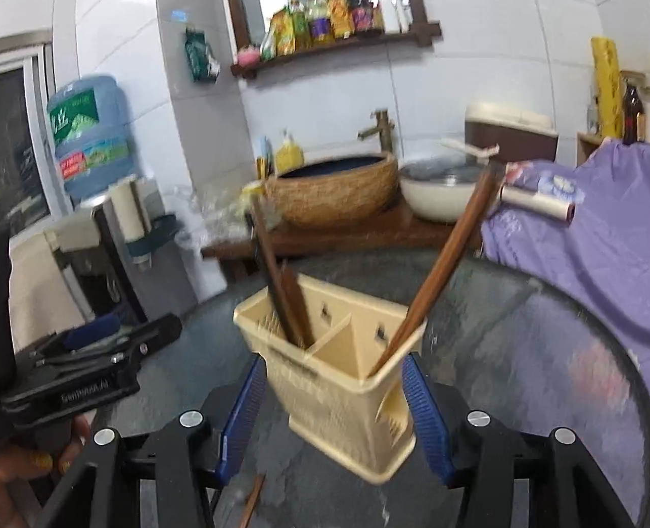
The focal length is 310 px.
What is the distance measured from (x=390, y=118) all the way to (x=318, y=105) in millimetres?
269

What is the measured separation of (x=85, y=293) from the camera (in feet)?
2.898

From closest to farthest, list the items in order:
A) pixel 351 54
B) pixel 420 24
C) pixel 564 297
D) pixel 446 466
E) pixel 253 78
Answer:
pixel 446 466, pixel 564 297, pixel 420 24, pixel 351 54, pixel 253 78

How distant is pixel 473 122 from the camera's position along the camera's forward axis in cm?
76.1

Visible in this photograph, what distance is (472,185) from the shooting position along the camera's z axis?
2.036 feet

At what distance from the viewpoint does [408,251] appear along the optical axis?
25.38 inches

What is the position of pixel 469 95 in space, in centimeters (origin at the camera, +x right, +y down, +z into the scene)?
(49.3, -59.0, 88.1)

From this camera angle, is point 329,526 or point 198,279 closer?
point 329,526

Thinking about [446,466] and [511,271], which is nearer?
[446,466]

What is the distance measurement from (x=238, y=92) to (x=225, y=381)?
1118 mm

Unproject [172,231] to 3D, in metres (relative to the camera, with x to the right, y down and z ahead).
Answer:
(-0.478, -0.105, 0.891)

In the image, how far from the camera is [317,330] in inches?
11.50

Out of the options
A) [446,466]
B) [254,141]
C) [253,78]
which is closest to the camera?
[446,466]

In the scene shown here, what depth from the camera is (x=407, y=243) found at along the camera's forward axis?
707mm

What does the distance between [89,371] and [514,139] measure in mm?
955

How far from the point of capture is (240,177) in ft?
3.707

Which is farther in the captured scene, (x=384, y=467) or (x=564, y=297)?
(x=564, y=297)

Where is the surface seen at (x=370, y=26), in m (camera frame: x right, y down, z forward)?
(0.135, -0.748, 0.759)

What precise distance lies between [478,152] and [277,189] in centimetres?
53.5

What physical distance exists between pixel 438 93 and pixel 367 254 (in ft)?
2.267

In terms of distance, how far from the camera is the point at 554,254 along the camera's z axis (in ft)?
1.784

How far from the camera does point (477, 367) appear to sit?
0.333m
